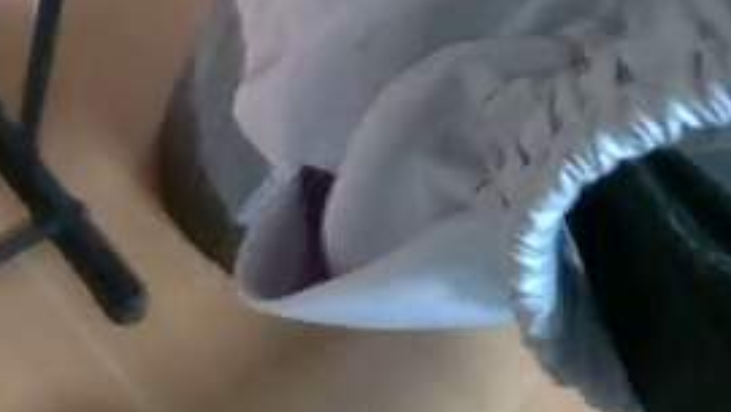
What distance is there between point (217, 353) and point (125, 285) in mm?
113

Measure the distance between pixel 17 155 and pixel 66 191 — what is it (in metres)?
0.063

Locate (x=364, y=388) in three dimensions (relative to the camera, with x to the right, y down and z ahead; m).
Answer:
(-0.006, 0.184, 0.913)

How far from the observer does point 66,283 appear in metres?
0.819

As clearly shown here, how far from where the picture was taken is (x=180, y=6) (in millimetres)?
1063

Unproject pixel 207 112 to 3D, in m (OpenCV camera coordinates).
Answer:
(-0.149, -0.088, 0.812)

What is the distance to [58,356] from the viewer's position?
778 millimetres

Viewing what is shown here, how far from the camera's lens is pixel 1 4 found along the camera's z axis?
92.7cm

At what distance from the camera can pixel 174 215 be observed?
91.5 centimetres

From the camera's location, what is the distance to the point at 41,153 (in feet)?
2.849

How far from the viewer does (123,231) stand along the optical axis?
873 millimetres

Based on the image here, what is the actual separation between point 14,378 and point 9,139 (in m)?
0.240

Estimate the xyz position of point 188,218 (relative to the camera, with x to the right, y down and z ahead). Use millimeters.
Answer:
(-184, 13, 897)

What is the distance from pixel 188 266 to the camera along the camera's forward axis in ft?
2.927

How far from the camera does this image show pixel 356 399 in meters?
0.903

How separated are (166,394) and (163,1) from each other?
1.627 feet
